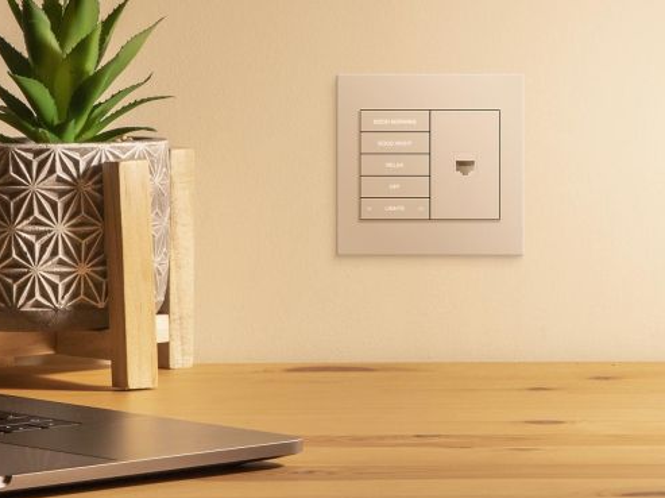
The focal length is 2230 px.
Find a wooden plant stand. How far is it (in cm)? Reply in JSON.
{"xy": [126, 277], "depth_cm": 128.5}
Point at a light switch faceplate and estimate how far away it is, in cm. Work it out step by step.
Position in the image: (430, 165)
Opposite edges: (337, 173), (522, 157)
Size in the image = sqrt((522 - 337)^2 + (173 - 157)^2) = 186 px
Actual size: about 11.6 cm
Depth = focal length * actual size / size in the image = 2230 * 11.6 / 186 = 139.1 cm
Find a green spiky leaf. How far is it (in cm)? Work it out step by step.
Position in the image: (105, 76)
Opposite edges: (70, 116), (159, 19)
Size in the image = sqrt((159 - 70)^2 + (116 - 19)^2) = 132 px
Actual size: about 7.7 cm
Depth = focal length * actual size / size in the image = 2230 * 7.7 / 132 = 130.1 cm
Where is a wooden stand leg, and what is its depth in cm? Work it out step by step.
Position in the image: (131, 275)
Opposite edges: (126, 162), (134, 389)
Size in the image = sqrt((134 - 126)^2 + (389 - 162)^2) = 227 px
Actual size: about 13.1 cm
Depth = focal length * actual size / size in the image = 2230 * 13.1 / 227 = 128.7 cm
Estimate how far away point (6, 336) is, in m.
1.340
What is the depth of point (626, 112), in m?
1.395
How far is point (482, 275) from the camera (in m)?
1.400
